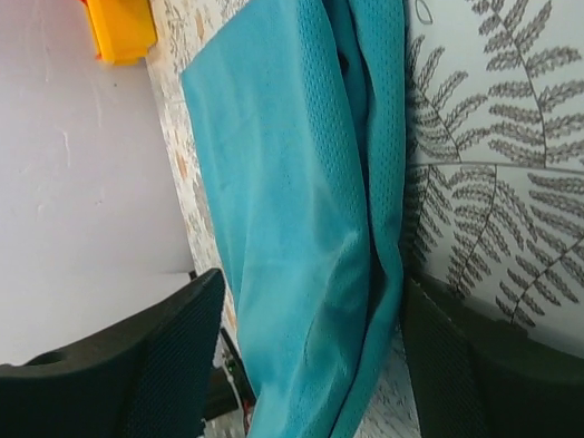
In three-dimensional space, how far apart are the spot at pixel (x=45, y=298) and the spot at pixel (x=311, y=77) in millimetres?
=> 762 millimeters
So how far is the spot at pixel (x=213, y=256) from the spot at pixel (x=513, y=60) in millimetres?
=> 487 millimeters
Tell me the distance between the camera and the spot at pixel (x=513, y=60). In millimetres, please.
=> 88 millimeters
